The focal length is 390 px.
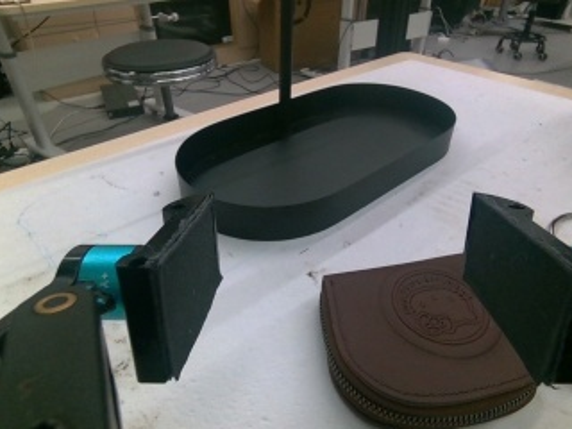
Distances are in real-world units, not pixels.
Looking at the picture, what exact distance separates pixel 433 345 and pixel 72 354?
159 millimetres

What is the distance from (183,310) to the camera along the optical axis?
86mm

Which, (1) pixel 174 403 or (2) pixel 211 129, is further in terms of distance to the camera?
(2) pixel 211 129

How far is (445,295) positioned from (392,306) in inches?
1.20

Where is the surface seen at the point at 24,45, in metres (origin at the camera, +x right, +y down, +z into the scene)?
(-1.157, -0.749, 1.776)

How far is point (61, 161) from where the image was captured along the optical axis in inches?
14.92

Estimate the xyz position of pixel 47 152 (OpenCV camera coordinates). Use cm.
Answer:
(-96.9, -25.1, 163.0)

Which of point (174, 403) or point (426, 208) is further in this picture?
point (426, 208)

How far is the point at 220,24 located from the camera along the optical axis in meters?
2.653

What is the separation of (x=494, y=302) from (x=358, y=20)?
2328 millimetres

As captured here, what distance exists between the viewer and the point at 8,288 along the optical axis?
24.8 centimetres

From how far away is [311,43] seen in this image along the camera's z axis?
248.3 cm

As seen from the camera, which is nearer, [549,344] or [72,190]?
[549,344]

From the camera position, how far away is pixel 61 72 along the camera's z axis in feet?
5.109

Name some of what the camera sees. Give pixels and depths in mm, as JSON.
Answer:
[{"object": "pouch", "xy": [428, 344], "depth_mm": 175}]

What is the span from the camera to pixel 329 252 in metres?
0.266

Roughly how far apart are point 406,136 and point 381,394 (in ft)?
1.019

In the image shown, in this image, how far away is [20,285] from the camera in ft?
0.818
